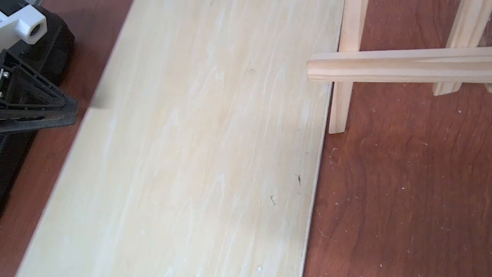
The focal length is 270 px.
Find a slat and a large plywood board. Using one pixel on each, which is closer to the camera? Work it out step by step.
Slat: pixel (485, 60), depth ≈ 15.9 cm
Large plywood board: pixel (178, 211), depth ≈ 28.7 cm
Comparison: 15.9 < 28.7
Answer: slat
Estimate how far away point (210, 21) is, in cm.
37.1
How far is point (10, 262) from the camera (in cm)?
34.2
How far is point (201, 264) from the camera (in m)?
0.261
